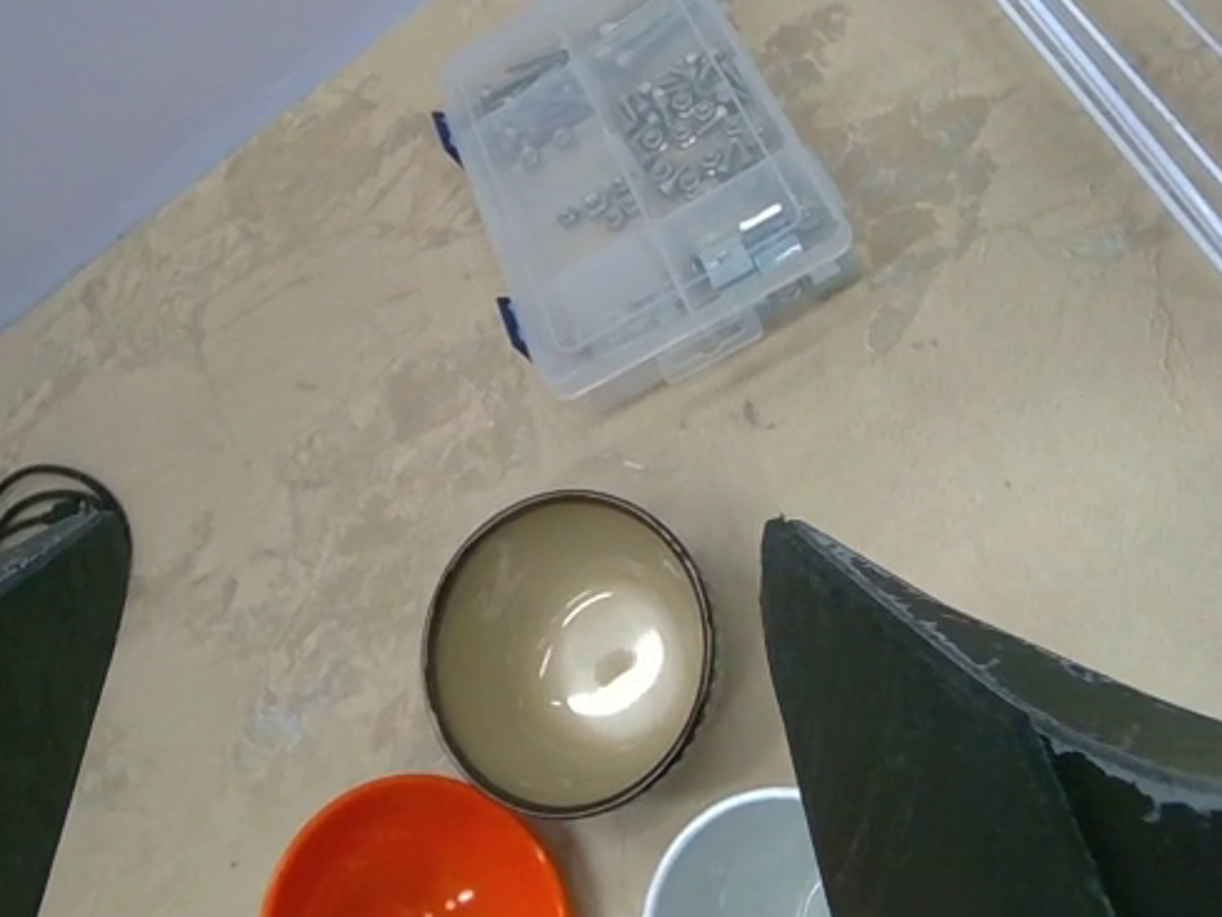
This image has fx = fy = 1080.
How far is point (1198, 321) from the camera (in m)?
0.367
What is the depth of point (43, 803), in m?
0.121
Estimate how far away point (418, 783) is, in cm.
38.9
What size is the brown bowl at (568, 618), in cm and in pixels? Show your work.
True span: about 11.1 cm
Edges: (568, 490), (568, 815)
Span in pixels = 815 - 490 = 325 px
